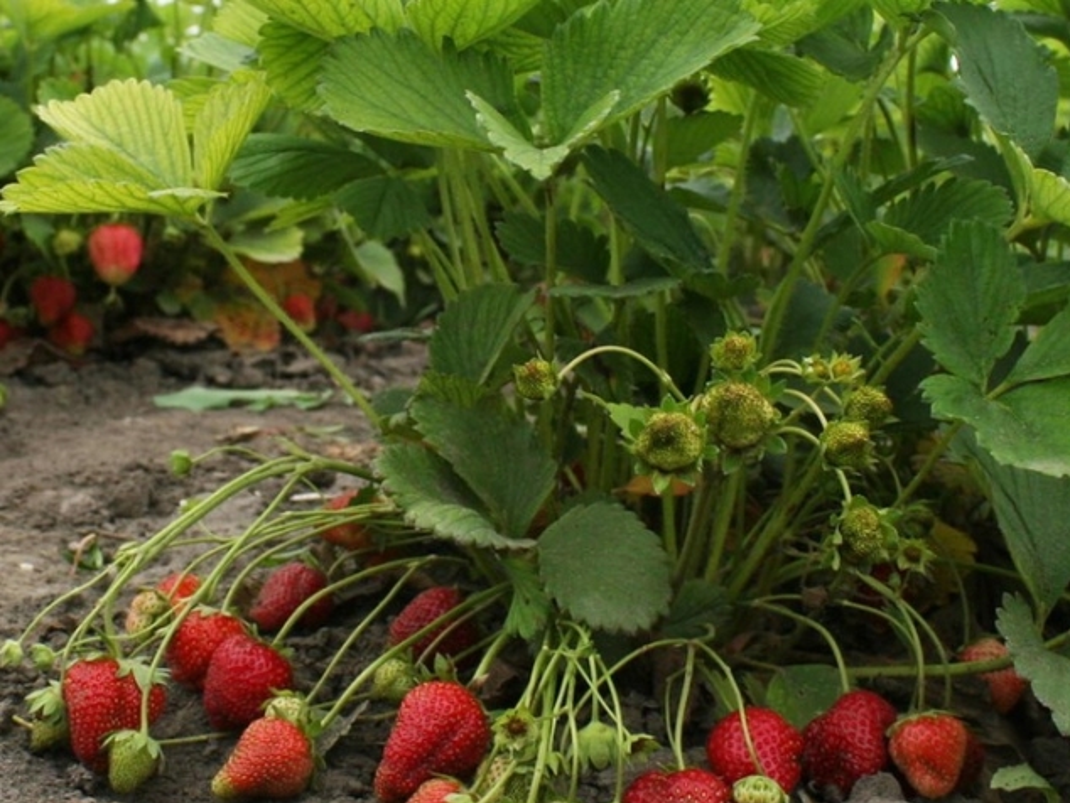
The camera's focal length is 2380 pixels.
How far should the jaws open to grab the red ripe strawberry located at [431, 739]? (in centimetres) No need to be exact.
approximately 3 centimetres
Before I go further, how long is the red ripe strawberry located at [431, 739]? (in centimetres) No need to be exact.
approximately 4 centimetres
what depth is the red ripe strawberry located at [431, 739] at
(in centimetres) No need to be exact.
approximately 66 centimetres
